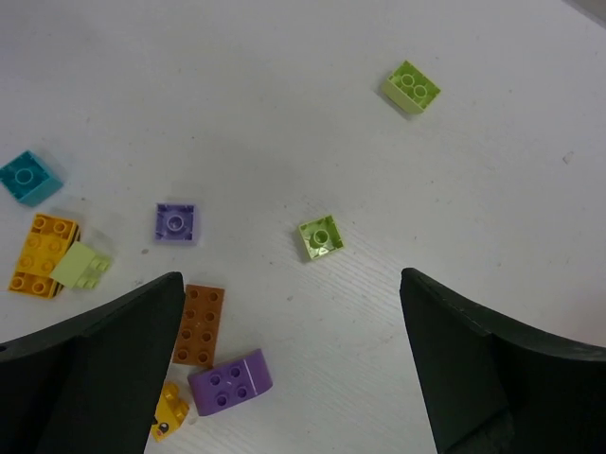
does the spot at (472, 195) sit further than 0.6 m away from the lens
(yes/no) no
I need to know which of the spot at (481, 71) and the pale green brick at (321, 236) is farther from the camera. the spot at (481, 71)
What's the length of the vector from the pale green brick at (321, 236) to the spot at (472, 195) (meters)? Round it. around 0.16 m
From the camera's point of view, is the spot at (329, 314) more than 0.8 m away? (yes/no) no
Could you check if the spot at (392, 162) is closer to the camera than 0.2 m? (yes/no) no
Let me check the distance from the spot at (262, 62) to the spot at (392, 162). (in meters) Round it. around 0.16 m
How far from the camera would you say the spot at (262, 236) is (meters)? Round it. around 0.33 m
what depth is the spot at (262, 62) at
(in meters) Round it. around 0.36 m
